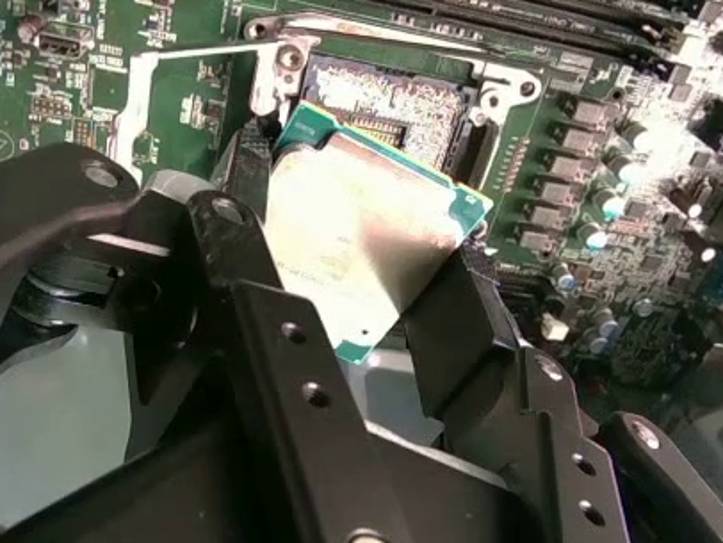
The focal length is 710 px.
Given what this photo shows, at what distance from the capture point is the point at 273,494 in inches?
2.76

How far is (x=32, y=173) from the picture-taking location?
9.6 centimetres

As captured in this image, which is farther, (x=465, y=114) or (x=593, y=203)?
(x=593, y=203)

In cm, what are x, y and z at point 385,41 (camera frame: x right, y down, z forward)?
(0.8, -7.6, 23.2)

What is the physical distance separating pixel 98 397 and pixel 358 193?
0.148m

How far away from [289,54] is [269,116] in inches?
0.84

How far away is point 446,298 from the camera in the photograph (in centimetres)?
14.4

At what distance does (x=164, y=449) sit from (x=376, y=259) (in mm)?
79

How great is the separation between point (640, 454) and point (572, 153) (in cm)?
16.9

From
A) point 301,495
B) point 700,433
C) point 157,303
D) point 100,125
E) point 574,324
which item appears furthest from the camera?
point 574,324

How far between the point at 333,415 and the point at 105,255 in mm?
47

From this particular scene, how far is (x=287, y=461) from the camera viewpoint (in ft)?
0.231

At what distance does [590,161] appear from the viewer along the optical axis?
10.42 inches

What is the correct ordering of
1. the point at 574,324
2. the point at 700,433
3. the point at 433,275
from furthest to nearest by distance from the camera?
the point at 574,324
the point at 700,433
the point at 433,275

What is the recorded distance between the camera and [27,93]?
232 mm

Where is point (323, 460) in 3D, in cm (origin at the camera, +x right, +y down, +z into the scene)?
(-0.4, 1.9, 7.2)

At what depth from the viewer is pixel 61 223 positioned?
0.093m

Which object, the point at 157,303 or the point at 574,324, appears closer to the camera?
the point at 157,303

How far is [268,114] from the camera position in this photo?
23.5 centimetres

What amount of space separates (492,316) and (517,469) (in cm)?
3.8

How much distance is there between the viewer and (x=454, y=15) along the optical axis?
0.754ft

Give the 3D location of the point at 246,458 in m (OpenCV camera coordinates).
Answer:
(-0.013, 0.020, 0.077)

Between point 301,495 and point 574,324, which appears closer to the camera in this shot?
point 301,495
